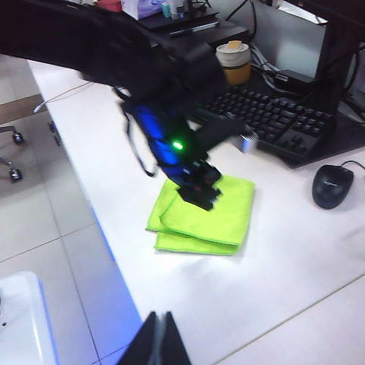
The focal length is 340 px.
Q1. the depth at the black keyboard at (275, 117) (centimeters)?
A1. Roughly 72.8 centimetres.

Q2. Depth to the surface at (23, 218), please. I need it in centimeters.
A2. Roughly 172.0 centimetres.

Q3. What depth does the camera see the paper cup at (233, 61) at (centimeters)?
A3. Its depth is about 81.9 centimetres.

